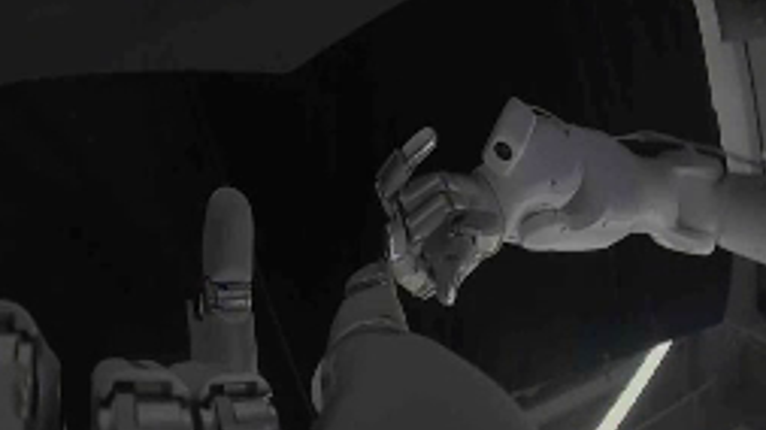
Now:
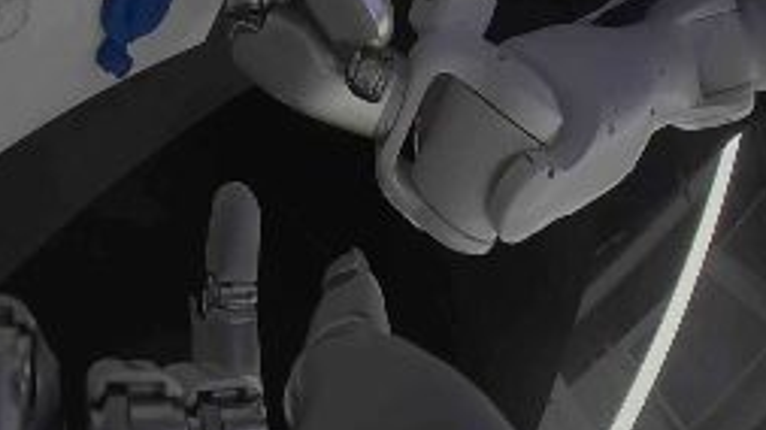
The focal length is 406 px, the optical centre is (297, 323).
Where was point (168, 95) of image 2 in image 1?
[157, 15]
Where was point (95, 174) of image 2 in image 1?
[56, 48]
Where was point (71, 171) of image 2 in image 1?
[33, 24]
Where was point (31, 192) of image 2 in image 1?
out of view
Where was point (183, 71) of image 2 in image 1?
out of view
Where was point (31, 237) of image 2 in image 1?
out of view
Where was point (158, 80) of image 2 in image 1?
out of view
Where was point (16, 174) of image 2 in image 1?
out of view
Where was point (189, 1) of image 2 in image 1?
out of view
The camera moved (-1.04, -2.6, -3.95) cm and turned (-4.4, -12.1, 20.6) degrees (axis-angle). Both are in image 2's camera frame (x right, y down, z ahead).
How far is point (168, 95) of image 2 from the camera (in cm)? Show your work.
In image 1: (157, 15)
Lens distortion: too large to triangulate
Depth ≈ 42.1 cm
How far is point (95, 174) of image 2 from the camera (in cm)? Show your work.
In image 1: (56, 48)
Lens distortion: too large to triangulate
Depth ≈ 38.4 cm
